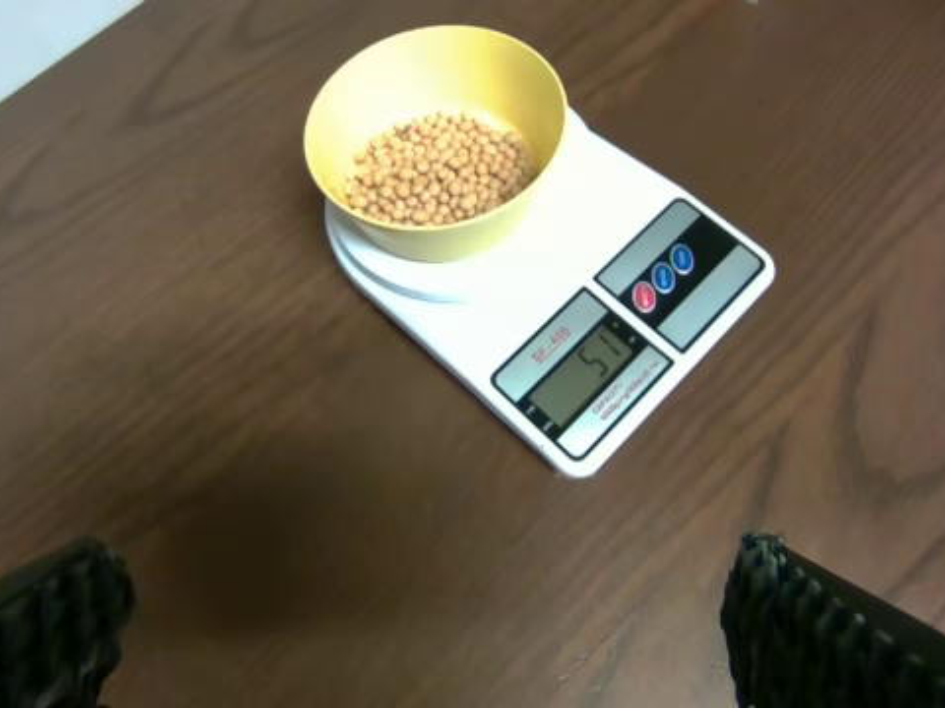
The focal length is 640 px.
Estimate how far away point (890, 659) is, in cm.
6.6
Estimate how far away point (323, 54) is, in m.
0.438
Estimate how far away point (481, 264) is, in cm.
31.0
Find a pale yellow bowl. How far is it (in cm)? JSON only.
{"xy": [434, 69], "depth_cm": 32.2}
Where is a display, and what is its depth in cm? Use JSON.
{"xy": [599, 356], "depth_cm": 29.7}
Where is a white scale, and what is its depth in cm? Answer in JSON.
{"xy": [569, 321], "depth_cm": 30.3}
